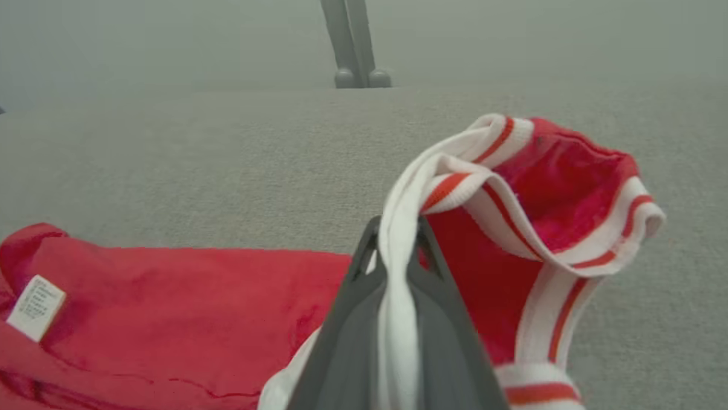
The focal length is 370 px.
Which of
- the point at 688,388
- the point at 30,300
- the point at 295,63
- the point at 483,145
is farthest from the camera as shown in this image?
the point at 295,63

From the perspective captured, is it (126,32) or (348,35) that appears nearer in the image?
(348,35)

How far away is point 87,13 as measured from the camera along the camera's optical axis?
2.347 ft

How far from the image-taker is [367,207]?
10.45 inches

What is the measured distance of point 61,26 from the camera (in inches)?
29.49

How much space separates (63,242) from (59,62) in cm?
80.9

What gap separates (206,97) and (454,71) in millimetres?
412

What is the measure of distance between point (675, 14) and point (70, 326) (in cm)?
76.5

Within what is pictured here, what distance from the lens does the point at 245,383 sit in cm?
19.1

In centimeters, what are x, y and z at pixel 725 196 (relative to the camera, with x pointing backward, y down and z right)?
(-22.7, -0.6, 24.1)

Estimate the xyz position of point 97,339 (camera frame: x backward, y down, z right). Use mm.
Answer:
(-222, 79, -156)

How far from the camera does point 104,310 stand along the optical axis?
232 millimetres

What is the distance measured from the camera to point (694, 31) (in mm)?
496

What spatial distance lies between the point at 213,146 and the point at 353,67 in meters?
0.407

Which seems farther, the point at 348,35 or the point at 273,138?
the point at 348,35

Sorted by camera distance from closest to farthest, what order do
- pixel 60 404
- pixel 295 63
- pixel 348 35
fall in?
pixel 60 404 < pixel 348 35 < pixel 295 63

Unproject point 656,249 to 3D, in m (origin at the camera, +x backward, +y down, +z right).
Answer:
(-0.209, 0.027, 0.175)

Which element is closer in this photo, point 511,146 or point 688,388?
point 511,146

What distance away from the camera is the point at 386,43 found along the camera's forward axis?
0.629m

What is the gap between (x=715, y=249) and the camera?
203 millimetres

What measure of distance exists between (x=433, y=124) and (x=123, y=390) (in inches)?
11.07

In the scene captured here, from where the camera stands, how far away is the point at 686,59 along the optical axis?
527 millimetres

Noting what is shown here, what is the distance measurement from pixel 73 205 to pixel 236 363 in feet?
0.784
